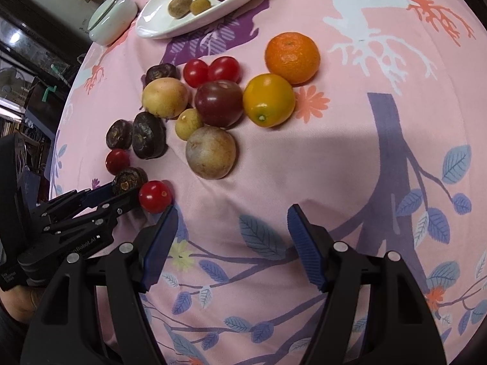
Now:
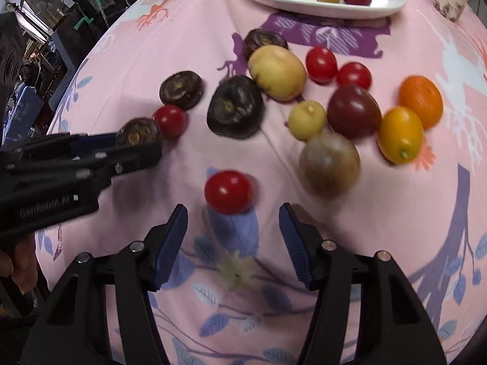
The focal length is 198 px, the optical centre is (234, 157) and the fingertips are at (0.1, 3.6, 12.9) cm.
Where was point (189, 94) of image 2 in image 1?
[122, 137]
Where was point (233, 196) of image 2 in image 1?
[155, 198]
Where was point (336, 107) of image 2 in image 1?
[198, 108]
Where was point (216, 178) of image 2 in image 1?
[142, 190]
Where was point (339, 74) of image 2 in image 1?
[209, 75]
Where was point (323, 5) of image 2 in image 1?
[199, 17]
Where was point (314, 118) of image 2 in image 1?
[187, 123]
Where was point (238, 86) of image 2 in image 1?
[139, 122]
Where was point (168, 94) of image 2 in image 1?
[111, 142]
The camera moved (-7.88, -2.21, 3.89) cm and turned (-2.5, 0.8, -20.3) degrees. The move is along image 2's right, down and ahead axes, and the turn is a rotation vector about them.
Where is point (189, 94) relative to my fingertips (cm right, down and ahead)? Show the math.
Match in image 1: (122, 137)
Lens distortion: too large to triangulate
Estimated depth ≈ 16.7 cm
Right of the camera ≈ -4.0 cm
Down from the camera ≈ -5.6 cm
From the fingertips = (right, down, depth) − fingertips = (-4.0, -5.6, 16.7) − (0.1, 3.6, 12.9) = (-4.1, -9.2, 3.8) cm
Between the fingers? no
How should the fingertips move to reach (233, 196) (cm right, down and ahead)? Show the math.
Match in image 1: (155, 198)
Lens distortion: too large to triangulate
Estimated depth ≈ 11.9 cm
Right of the camera = (x − centre x) × depth / focal length = (233 − 234) × 11.9 / 198 = -0.1 cm
Down from the camera = (y − centre y) × depth / focal length = (196 − 157) × 11.9 / 198 = 2.3 cm
From the fingertips = (right, down, depth) − fingertips = (-0.1, 2.3, 11.9) − (0.1, 3.6, 12.9) = (-0.2, -1.3, -1.0) cm
Between the fingers? maybe
